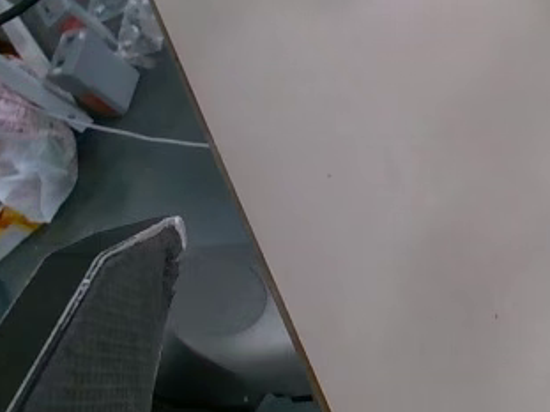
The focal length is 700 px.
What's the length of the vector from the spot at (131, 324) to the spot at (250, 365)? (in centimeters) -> 28.3 centimeters
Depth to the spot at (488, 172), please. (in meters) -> 0.187 meters
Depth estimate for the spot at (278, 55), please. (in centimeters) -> 26.5 centimeters
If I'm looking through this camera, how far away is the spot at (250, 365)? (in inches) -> 14.3 inches
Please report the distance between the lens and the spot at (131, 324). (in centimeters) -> 8.8 centimeters
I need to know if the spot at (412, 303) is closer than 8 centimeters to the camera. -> no
